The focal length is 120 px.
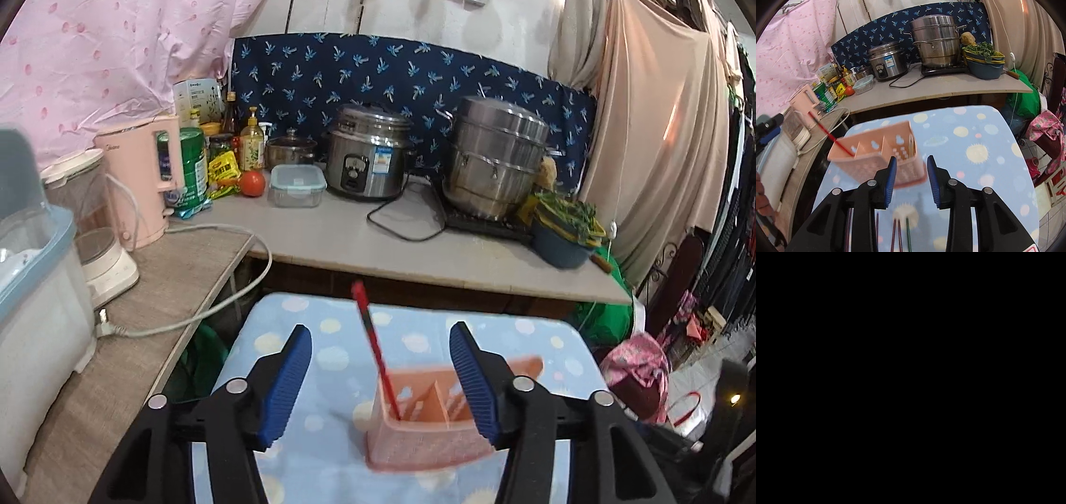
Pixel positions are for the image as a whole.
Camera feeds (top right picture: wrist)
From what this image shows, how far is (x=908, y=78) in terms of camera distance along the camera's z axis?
0.714 meters

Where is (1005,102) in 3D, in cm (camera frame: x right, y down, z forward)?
(64.3, -19.0, 61.7)

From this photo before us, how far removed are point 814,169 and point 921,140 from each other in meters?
0.625

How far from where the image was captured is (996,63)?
1.331 ft

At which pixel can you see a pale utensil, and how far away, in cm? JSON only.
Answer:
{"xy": [911, 145], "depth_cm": 24.7}

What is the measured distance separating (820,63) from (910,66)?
868 millimetres

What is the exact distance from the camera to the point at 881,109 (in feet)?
1.916

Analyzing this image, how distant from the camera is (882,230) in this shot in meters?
0.199

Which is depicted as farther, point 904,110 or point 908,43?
point 908,43

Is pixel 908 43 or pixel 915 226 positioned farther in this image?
pixel 908 43

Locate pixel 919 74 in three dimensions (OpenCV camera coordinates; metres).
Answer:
(0.052, -0.368, 0.726)

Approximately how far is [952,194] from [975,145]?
0.908 ft

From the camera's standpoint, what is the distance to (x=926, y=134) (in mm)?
380

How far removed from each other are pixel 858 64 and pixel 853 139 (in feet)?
3.516

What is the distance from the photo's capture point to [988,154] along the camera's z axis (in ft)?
0.878

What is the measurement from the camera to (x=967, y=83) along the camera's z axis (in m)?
0.517

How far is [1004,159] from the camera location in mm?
238
